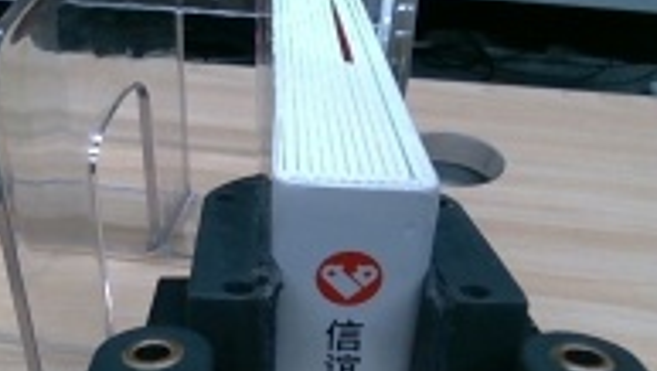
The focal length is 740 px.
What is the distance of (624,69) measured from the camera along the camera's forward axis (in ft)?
6.202

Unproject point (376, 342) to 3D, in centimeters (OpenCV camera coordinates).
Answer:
(0.5, 1.8, 8.3)

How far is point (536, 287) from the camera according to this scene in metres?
0.280

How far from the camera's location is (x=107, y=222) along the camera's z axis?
0.290 metres

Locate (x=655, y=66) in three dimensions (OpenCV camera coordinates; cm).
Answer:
(78.1, -28.5, 186.7)

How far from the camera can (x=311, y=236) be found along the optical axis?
7.7 cm

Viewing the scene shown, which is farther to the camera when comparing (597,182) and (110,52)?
(597,182)

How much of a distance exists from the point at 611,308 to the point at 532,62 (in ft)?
5.643

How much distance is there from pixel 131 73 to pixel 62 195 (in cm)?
6.3

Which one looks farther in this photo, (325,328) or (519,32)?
(519,32)

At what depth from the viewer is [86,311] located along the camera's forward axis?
198 mm

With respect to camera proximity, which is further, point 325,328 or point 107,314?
point 107,314

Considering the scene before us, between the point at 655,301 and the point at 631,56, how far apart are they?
1734mm

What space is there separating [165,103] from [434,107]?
177 millimetres

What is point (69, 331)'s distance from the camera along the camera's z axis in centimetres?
18.6

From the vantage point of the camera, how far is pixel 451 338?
7.6 cm

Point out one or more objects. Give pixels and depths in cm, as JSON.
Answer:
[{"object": "book", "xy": [348, 321], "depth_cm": 8.2}]

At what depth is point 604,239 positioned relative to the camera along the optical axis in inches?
12.15
